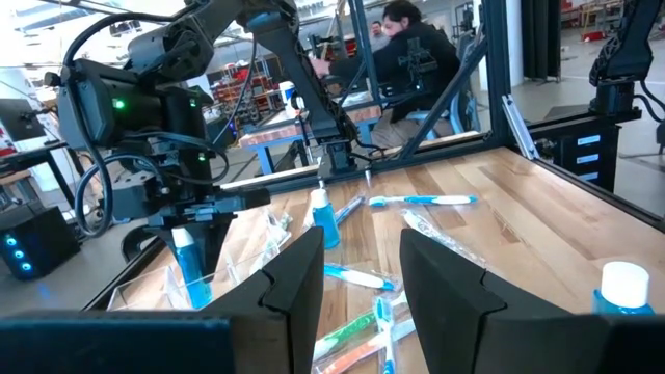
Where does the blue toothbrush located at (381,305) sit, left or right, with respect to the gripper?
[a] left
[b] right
[b] right
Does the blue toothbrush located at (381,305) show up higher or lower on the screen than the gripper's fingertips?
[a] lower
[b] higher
[a] lower
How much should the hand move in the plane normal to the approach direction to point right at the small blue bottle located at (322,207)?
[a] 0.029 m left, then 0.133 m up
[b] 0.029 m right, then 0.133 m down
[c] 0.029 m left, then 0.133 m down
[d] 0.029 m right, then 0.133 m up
[c] 0.029 m left, then 0.133 m down
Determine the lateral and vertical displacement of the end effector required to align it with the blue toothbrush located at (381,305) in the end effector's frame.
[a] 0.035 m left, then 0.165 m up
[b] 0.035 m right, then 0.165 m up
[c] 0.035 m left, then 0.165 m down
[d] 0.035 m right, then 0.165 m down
[d] 0.035 m right, then 0.165 m down
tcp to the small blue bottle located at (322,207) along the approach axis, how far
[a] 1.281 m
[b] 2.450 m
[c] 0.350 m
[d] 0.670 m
[c] 0.350 m
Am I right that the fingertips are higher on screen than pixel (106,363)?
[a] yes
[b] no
[a] yes
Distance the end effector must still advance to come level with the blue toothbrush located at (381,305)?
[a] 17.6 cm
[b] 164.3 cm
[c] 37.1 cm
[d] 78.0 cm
[a] 17.6 cm
